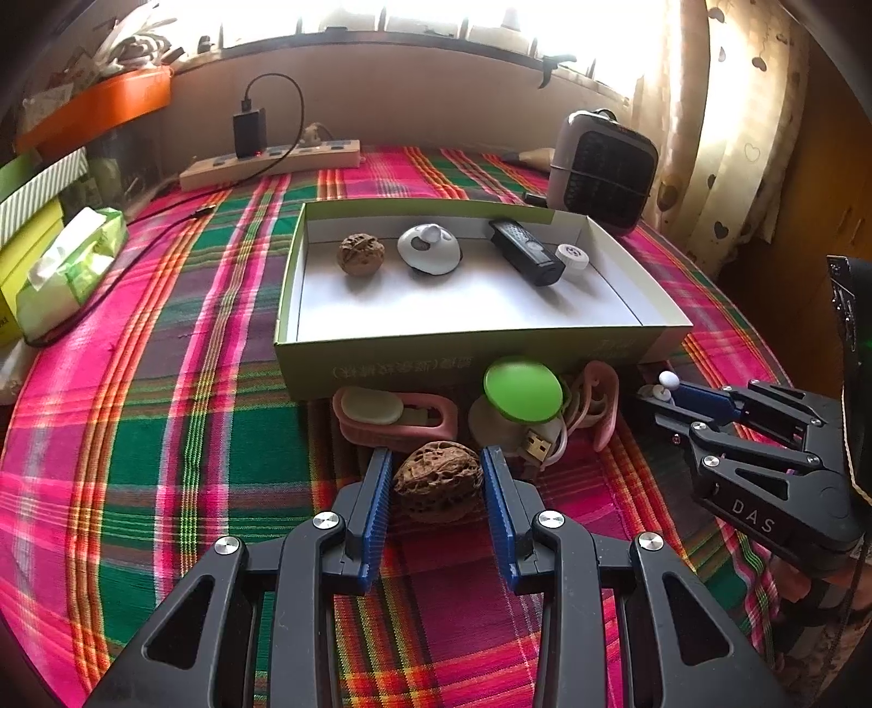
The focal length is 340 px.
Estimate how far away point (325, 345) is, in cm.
11.8
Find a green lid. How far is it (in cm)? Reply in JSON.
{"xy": [522, 389], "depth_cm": 12.7}
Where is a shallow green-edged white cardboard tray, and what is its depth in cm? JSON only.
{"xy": [370, 323], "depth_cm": 17.9}
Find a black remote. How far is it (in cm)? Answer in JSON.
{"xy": [519, 246], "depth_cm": 21.9}
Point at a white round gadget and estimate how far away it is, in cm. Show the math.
Pixel: (425, 246)
Endpoints: (406, 231), (454, 268)
Apparent span = √((454 − 406)² + (268 − 231)²) = 61 px
Actual span ≈ 4.0 cm
Depth = focal length × actual span / apparent span = 340 × 4.0 / 61 = 22.3 cm
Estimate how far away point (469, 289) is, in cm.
21.1
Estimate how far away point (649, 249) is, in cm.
34.3
